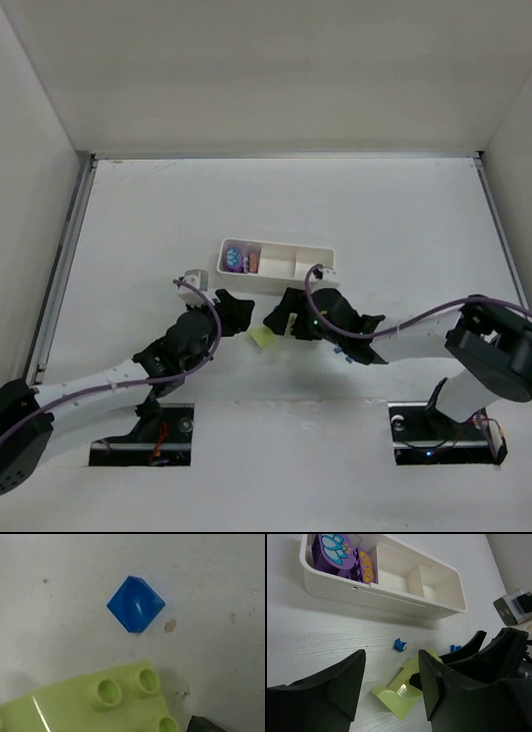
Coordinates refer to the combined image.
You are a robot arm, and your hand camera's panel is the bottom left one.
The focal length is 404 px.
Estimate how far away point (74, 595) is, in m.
0.184
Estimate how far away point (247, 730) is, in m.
0.141
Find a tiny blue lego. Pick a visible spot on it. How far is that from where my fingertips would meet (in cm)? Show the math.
Where the fingertips would meet: pixel (81, 728), depth ≈ 14.9 cm
Tiny blue lego: pixel (134, 602), depth ≈ 15.7 cm
Forward = object depth - fingertip depth = 15.7 - 14.9 = 0.8 cm
Right of the fingertips ≈ 2.1 cm
Down from the fingertips ≈ -4.8 cm
Total distance = √(forward² + right² + down²) = √(0.8² + 2.1² + (-4.8)²) = 5.3 cm
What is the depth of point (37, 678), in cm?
20.5
